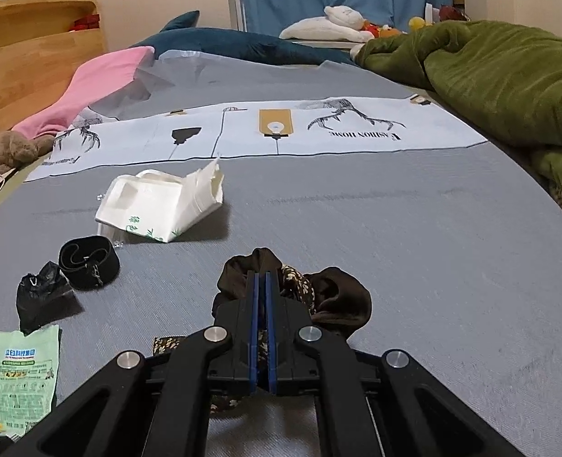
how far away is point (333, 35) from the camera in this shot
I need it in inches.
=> 45.2in.
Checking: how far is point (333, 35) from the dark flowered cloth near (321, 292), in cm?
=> 144.5cm.
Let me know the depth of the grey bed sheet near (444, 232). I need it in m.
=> 0.236m.
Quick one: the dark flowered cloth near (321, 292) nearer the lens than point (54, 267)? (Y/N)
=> Y.
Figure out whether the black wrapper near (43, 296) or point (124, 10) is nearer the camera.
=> The black wrapper near (43, 296).
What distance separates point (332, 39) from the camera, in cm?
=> 116.4cm.
